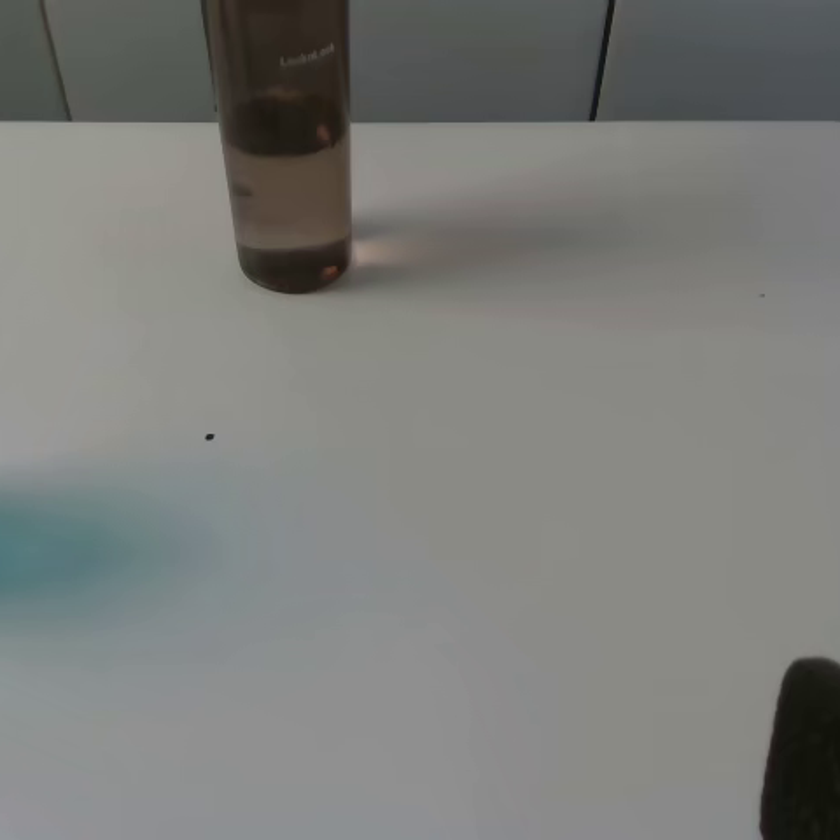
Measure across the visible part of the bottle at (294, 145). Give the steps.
Physical size ≈ 6.1 cm
Opposite edges: (225, 147), (349, 144)
Apparent size = √((349 − 225)² + (147 − 144)²) = 124 px
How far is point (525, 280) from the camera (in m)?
0.56
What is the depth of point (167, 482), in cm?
46.7
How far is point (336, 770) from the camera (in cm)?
37.6
